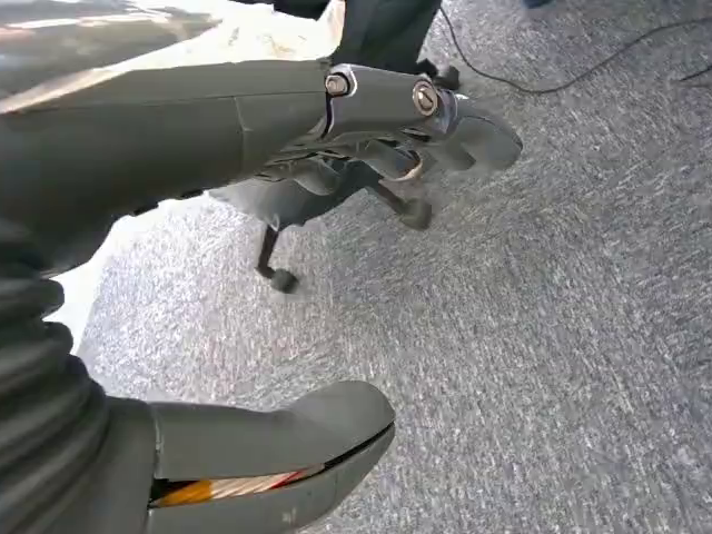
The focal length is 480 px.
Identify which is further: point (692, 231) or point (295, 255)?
point (295, 255)

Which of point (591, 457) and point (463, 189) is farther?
point (463, 189)

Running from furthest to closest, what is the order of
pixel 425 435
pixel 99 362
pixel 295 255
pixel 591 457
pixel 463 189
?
pixel 99 362, pixel 295 255, pixel 463 189, pixel 425 435, pixel 591 457

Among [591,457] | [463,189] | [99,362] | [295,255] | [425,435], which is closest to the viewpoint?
[591,457]

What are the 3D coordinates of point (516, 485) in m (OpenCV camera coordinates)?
(0.199, 0.271, 0.572)

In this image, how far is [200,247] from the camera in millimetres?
1305

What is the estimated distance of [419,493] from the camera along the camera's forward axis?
2.116 ft

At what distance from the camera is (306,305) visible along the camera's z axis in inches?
37.71

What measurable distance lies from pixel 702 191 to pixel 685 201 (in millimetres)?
23

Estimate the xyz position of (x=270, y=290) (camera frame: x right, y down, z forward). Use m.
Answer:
(-0.180, 0.051, 1.043)

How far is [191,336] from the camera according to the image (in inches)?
45.33

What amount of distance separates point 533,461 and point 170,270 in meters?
1.088

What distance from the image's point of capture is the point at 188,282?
1263 millimetres

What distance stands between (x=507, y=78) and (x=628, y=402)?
642 mm

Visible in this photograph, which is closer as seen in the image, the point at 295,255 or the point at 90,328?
the point at 295,255

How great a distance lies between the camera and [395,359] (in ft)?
2.519

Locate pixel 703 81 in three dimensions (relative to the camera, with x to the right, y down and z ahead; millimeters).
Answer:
(510, -273, 654)

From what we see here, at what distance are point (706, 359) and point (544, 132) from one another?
44.8 cm

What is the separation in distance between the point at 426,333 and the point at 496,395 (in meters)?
0.158

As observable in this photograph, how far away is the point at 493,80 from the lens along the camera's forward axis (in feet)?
3.040

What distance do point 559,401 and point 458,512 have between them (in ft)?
0.634

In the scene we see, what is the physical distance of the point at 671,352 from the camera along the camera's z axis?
531mm

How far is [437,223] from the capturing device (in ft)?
2.774
